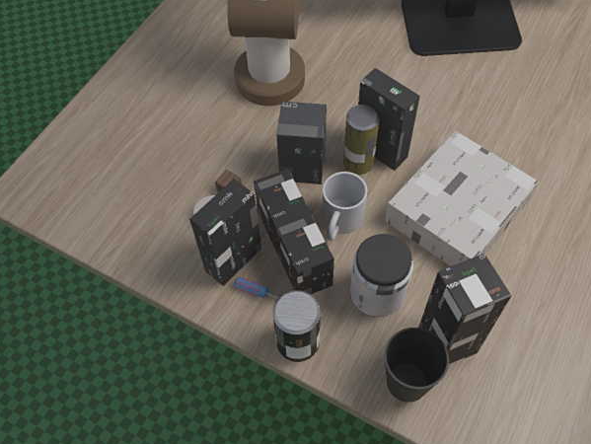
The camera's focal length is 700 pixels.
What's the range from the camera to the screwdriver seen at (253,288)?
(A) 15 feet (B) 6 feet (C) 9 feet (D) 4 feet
D
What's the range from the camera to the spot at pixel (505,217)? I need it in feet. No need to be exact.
4 feet
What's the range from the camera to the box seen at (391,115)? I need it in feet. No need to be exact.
4 feet
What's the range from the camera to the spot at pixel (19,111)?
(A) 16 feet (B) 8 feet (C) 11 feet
B
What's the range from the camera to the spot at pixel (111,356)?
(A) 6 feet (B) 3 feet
A
